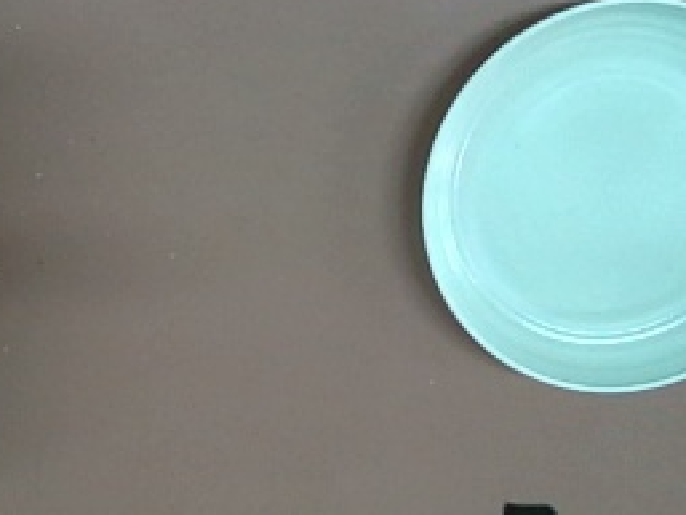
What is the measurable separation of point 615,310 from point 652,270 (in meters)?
0.03

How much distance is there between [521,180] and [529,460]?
6.20 inches

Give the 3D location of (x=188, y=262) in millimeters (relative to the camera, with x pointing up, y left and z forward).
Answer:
(-2, 79, 525)

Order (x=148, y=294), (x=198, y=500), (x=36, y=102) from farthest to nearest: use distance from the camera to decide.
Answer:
1. (x=198, y=500)
2. (x=148, y=294)
3. (x=36, y=102)

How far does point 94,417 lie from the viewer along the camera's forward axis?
546mm

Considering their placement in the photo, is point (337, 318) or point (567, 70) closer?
point (567, 70)

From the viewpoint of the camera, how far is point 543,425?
1.876ft

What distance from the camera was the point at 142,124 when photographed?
0.50m

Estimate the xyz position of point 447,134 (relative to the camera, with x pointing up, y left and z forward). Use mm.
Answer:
(59, -49, 499)

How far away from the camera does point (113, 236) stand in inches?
20.36

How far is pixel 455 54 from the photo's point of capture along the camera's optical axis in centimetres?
50.6

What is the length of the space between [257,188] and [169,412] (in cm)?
12.9

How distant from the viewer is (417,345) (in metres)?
0.55

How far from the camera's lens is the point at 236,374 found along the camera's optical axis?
0.55 metres

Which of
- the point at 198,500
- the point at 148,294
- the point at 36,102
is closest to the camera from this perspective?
the point at 36,102

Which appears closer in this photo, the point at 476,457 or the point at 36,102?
the point at 36,102

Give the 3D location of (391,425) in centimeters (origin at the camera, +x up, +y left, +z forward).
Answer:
(-8.8, -2.4, 56.4)

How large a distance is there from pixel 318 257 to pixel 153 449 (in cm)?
13.6

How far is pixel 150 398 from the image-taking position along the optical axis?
0.55 metres

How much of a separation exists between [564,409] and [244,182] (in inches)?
8.29

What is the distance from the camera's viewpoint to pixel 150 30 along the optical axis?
48.7 cm

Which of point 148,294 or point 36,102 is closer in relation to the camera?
point 36,102

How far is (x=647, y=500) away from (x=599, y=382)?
89 millimetres
